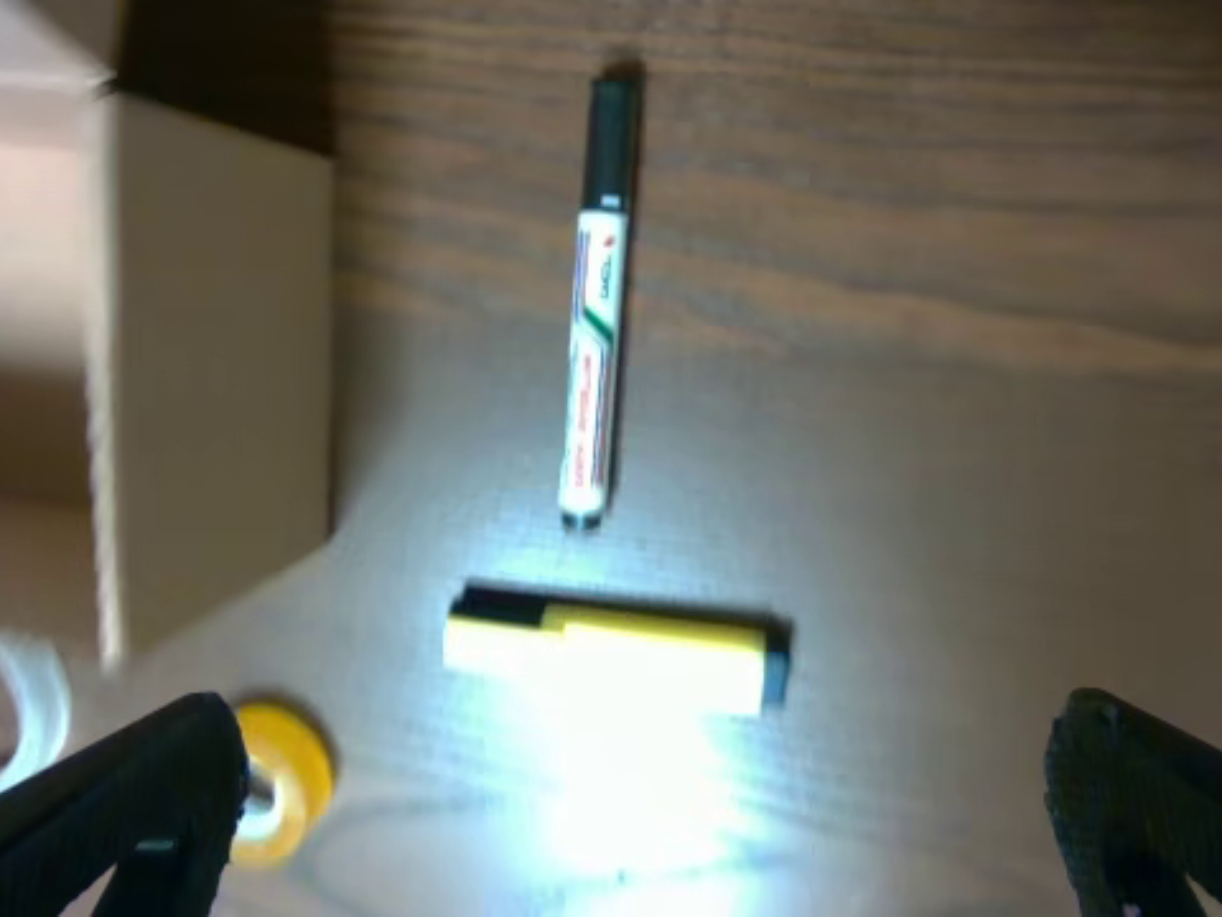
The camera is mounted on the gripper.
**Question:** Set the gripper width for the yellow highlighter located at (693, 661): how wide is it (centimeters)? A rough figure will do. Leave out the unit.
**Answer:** 3

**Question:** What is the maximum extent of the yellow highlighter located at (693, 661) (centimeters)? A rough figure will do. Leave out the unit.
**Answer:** 12

